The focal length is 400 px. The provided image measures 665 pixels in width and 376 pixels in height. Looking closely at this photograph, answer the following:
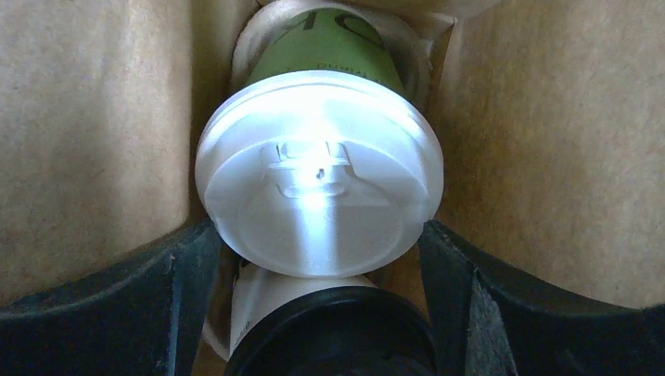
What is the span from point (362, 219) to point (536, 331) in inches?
3.19

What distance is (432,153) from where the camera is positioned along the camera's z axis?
0.13 m

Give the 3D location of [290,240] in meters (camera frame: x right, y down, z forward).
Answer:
(-0.015, 0.019, 0.145)

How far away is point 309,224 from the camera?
142mm

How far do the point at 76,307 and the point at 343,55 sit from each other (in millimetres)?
116

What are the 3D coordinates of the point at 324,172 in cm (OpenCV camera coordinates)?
(-0.3, -0.5, 13.1)

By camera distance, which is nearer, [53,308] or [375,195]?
[53,308]

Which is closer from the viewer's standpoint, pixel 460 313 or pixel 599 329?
pixel 599 329

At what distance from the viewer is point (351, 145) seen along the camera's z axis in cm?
12.3

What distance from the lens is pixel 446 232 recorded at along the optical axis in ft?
0.42

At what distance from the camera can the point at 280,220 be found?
5.57 inches

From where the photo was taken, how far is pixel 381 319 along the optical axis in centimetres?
14.1

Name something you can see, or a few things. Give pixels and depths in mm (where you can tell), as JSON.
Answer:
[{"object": "black lid", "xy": [330, 348]}, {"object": "green cup", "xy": [326, 43], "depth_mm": 156}]

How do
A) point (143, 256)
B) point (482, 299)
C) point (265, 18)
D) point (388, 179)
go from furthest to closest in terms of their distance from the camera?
1. point (265, 18)
2. point (388, 179)
3. point (143, 256)
4. point (482, 299)

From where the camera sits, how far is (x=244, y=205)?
0.451ft

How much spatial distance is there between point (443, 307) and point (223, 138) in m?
0.08

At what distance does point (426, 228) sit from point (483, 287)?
5.2 cm

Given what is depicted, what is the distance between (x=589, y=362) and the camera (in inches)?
2.09
